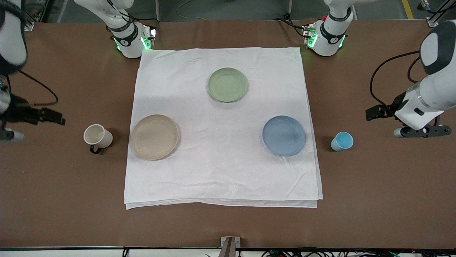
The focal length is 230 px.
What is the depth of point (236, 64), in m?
1.251
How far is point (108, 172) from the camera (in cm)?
107.8
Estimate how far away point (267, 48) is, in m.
1.295
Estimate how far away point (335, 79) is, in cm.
121.8
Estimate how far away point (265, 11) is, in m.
2.446
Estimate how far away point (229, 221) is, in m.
0.989
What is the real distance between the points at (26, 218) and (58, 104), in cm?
54.4
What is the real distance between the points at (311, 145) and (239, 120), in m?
0.355
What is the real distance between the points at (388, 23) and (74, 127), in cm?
180.6
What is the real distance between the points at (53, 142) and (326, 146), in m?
1.300
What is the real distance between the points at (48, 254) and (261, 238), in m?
0.875
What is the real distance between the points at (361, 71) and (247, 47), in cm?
62.2
